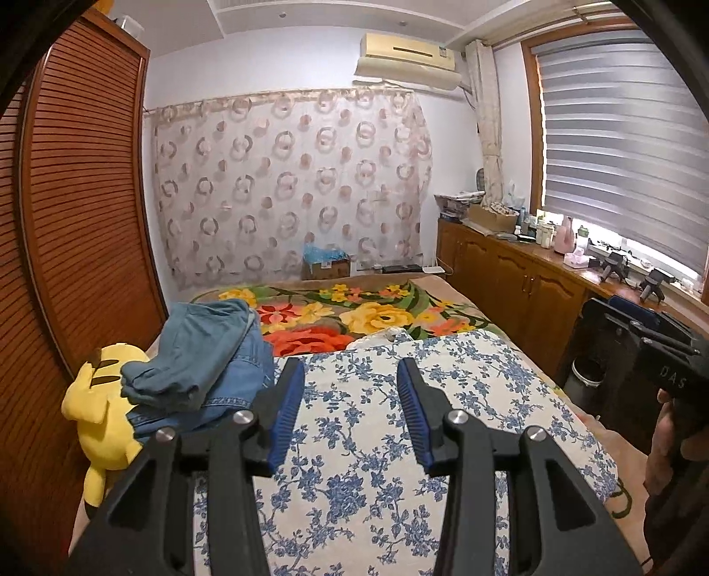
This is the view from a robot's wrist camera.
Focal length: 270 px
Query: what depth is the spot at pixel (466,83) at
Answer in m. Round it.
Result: 1.7 meters
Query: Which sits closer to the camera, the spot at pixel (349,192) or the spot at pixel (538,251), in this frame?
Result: the spot at pixel (538,251)
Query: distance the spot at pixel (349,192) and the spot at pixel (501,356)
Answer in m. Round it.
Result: 1.9 meters
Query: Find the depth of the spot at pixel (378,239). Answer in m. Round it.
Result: 2.2 meters
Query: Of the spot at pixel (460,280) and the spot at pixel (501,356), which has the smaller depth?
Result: the spot at pixel (501,356)
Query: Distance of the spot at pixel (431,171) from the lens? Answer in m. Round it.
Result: 2.1 meters
